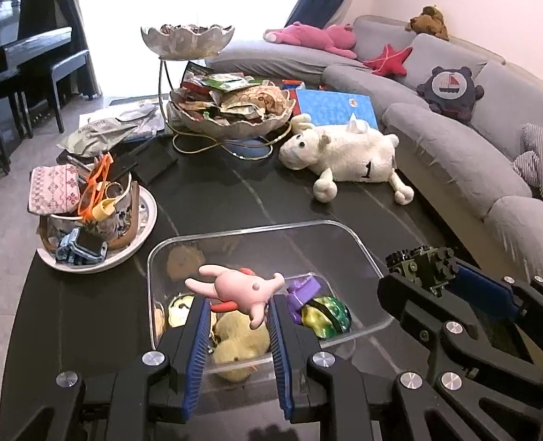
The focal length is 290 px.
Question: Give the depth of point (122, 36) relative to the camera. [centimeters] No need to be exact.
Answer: Approx. 189 centimeters.

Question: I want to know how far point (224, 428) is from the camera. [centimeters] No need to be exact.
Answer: Approx. 24 centimeters.

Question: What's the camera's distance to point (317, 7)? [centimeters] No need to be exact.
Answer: Approx. 217 centimeters.

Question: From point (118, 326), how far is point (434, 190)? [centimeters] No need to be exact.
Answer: Approx. 116 centimeters.

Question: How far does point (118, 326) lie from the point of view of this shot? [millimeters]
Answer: Approx. 301 millimeters.

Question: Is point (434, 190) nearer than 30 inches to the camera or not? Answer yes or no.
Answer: No.

